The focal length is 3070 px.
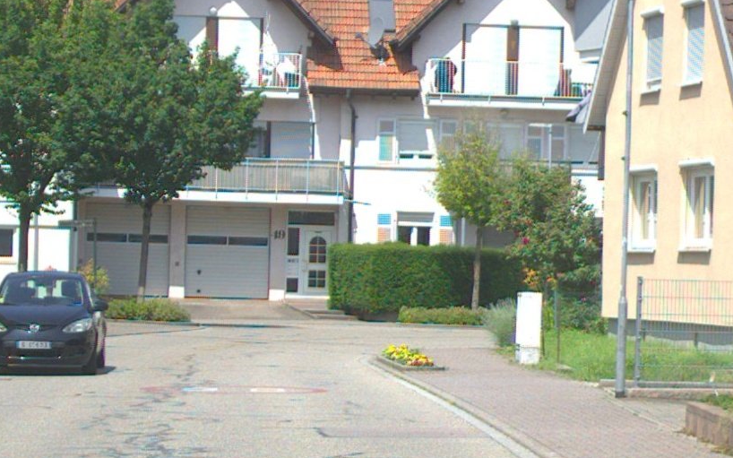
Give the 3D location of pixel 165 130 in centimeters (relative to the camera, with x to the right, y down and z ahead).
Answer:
(-464, -226, 7096)

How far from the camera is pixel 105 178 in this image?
7506cm

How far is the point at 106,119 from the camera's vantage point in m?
71.3

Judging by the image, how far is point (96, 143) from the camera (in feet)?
235

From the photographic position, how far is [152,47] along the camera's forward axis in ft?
239

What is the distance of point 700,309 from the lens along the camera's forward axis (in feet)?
171

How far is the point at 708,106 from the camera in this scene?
5230 cm

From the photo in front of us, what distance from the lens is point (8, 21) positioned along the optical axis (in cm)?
6869

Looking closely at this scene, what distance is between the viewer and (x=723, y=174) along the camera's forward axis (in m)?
51.9

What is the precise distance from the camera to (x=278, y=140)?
72724mm
